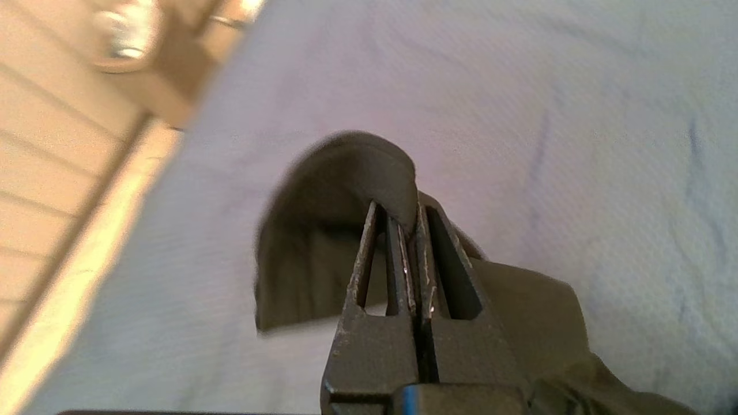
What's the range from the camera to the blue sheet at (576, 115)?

32.5 cm

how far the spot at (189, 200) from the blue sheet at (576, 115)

37.1 cm

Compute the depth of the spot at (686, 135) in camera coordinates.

30.2 cm

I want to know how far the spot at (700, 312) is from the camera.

26.6 cm

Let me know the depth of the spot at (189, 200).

36.8 cm

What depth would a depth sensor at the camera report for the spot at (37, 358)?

101.7 cm

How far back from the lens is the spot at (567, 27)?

35.2 cm

